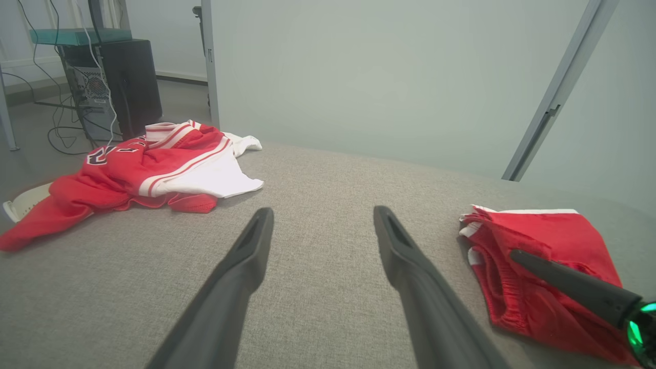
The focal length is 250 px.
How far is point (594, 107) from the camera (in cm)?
66.3
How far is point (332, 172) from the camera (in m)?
0.415
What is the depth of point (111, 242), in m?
0.249
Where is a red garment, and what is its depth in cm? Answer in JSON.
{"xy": [531, 309], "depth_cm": 20.5}
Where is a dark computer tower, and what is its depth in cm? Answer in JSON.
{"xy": [124, 57], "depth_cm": 119.4}
